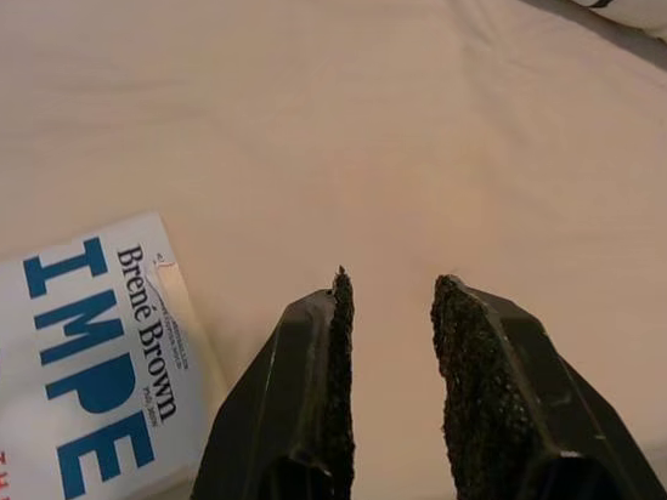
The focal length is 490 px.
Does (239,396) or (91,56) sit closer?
(239,396)

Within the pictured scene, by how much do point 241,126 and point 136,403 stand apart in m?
0.170

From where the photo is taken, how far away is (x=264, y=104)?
0.311m

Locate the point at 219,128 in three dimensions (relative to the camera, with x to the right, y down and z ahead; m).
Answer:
(-0.070, -0.075, 0.301)

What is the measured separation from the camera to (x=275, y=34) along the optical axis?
0.330 m

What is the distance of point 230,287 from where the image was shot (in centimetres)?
26.5

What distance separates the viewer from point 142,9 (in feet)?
1.064

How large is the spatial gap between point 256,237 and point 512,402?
226 millimetres

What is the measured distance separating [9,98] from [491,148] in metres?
0.299

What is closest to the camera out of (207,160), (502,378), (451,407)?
(502,378)

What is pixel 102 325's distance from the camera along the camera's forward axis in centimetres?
24.0

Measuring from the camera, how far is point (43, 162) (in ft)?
0.915

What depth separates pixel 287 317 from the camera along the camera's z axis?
0.271ft

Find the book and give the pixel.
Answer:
[71, 373]

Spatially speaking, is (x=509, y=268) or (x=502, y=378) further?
(x=509, y=268)

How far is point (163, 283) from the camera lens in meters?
0.251

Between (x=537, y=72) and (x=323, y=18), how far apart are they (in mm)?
157

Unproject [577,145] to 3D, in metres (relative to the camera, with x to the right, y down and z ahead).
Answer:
(0.169, -0.073, 0.333)
